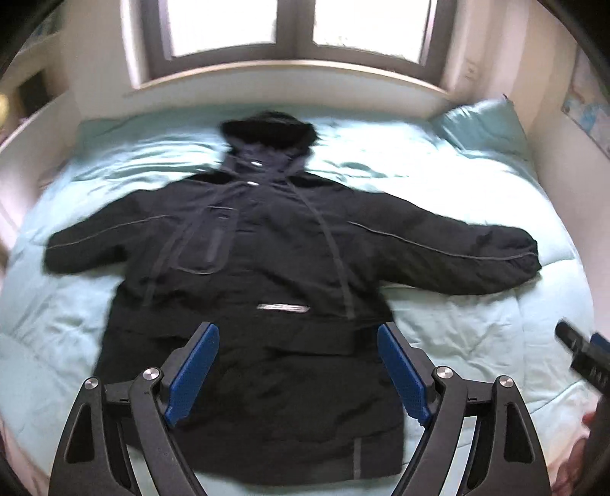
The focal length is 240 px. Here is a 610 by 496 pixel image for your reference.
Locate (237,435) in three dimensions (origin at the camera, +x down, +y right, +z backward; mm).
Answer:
(251, -89, -262)

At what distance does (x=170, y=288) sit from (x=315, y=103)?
0.801 metres

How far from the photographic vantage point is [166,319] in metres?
0.360

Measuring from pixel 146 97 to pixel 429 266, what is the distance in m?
1.154

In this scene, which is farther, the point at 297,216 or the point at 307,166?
the point at 307,166

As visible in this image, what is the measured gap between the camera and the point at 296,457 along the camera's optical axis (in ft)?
0.815

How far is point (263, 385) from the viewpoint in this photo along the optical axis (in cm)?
31.2

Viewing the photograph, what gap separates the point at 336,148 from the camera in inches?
25.75

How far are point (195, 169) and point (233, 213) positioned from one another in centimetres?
22.3

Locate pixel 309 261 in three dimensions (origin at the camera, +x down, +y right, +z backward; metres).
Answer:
(0.004, 0.017, -0.435)

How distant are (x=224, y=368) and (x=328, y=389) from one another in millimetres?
161

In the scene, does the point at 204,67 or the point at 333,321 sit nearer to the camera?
the point at 333,321

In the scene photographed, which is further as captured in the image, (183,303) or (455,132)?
(455,132)

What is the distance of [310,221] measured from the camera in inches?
19.06

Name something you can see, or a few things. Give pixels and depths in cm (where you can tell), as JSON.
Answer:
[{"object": "large black hooded jacket", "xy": [267, 275], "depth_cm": 41.9}, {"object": "window sill", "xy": [289, 64]}, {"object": "pale teal quilt", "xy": [458, 336], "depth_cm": 37.1}]

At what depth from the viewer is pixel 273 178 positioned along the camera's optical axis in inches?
21.72

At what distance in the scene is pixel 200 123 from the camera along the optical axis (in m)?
0.701

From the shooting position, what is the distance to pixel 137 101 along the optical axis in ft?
2.138
